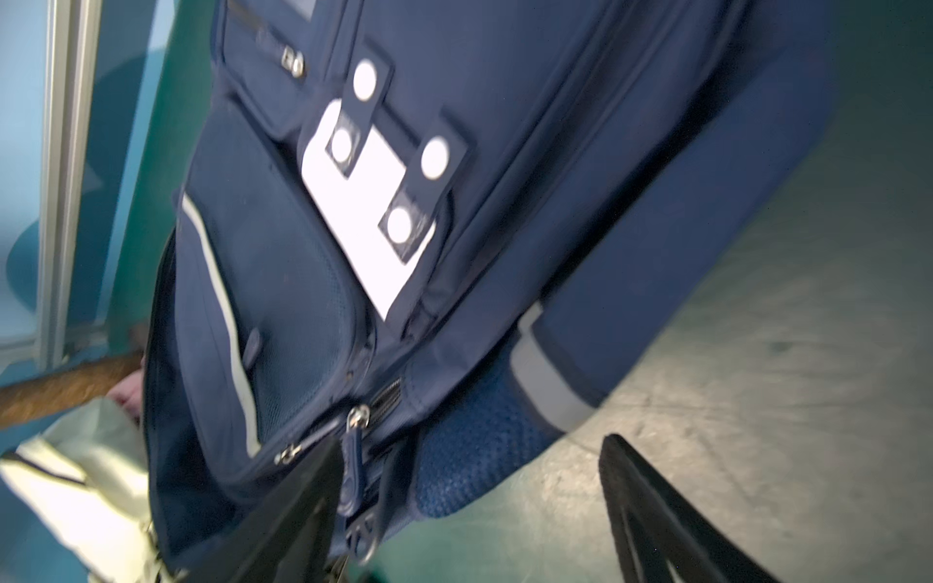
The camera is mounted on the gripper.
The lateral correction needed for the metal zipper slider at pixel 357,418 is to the left.
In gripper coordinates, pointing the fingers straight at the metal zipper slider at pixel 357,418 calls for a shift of 5.3 centimetres to the left and 3.9 centimetres down.
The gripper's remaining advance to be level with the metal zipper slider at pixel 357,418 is 5.2 centimetres.
